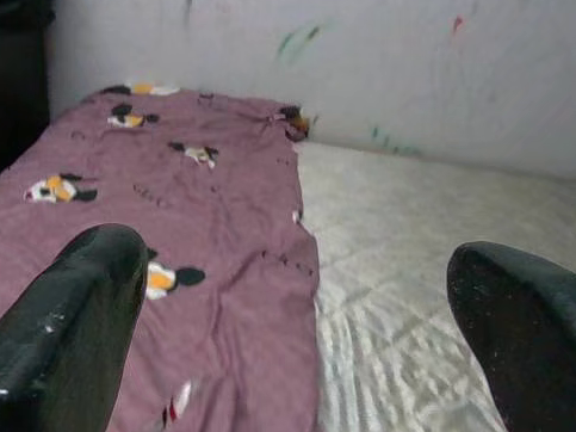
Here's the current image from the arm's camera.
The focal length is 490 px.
How far from the camera would you say the spot at (305, 205) is? No need to be exact.
40 inches
What's the depth of the spot at (234, 327) in this frame? No need to be exact.
24 inches
How far is the spot at (482, 2) from me, looking through this camera? No need to be exact.
50 inches
